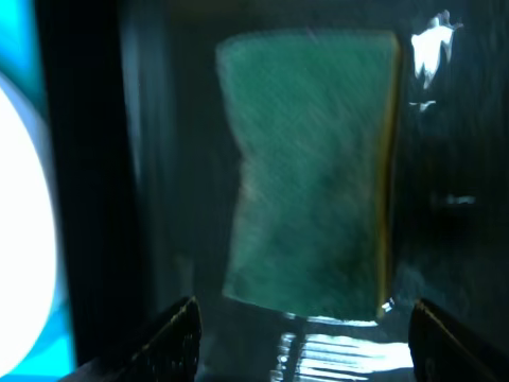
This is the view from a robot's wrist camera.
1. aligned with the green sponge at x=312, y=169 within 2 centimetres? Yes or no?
no
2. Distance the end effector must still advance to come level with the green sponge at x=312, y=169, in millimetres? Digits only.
31
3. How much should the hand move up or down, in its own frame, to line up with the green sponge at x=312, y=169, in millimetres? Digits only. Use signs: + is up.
31
